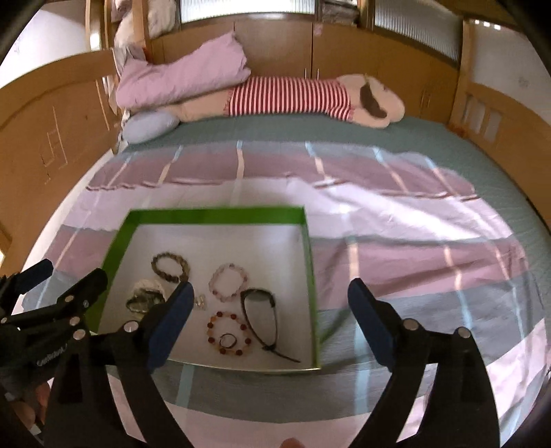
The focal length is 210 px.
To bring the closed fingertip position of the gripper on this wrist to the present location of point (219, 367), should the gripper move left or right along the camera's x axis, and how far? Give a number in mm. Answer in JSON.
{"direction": "left", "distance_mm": 46}

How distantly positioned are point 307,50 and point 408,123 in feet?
2.113

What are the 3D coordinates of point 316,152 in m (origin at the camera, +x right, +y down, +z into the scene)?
(0.122, -0.196, 0.542)

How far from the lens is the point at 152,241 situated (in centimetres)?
32.6

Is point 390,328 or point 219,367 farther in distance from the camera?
point 219,367

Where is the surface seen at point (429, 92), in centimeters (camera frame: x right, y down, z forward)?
(100.6, -84.3, 86.8)

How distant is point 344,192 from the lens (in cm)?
40.8

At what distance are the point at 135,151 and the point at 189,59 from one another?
1.419 feet

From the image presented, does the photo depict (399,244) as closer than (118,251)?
No

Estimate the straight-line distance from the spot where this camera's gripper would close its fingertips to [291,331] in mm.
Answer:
144

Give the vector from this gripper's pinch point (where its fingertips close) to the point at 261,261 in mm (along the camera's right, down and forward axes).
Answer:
(-16, 18, 182)

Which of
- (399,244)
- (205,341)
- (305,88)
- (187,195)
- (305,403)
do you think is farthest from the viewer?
(305,88)

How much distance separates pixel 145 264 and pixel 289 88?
0.839m

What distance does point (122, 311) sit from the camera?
23.3cm

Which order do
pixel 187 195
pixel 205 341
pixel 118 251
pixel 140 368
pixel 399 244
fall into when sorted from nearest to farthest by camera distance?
pixel 140 368, pixel 205 341, pixel 118 251, pixel 399 244, pixel 187 195

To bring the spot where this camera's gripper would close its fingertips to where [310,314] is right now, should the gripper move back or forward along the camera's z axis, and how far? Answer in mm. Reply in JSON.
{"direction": "forward", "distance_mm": 78}

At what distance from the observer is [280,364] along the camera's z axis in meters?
0.207

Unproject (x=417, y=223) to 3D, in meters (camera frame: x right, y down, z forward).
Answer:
(0.291, -0.002, 0.352)

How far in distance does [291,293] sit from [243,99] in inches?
30.79

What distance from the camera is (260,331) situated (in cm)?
23.6

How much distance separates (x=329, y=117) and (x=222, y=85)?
45.2 centimetres

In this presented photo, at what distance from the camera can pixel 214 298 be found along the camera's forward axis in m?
0.268

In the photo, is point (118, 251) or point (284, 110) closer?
point (118, 251)

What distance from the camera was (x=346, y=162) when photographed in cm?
51.0

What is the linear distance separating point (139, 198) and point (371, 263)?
494 millimetres

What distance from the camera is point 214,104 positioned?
74.1 centimetres

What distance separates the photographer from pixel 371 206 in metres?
0.381
